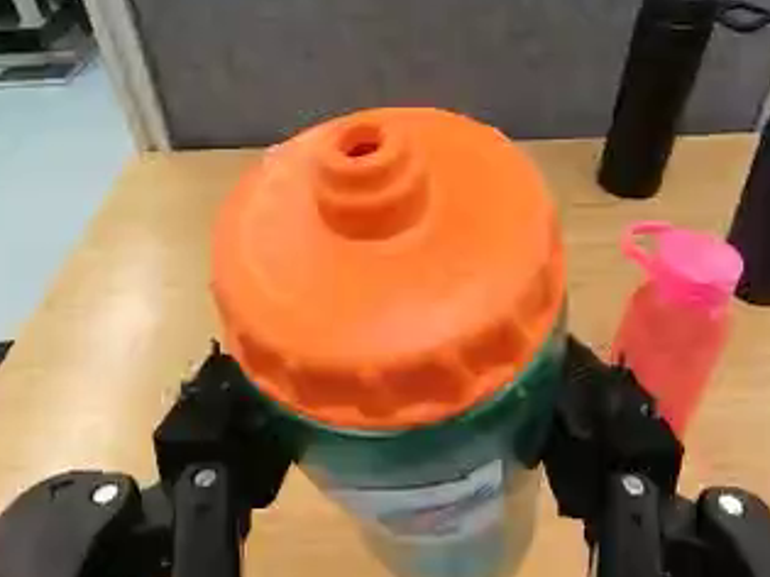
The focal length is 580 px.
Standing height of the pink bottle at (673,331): 0.164 meters
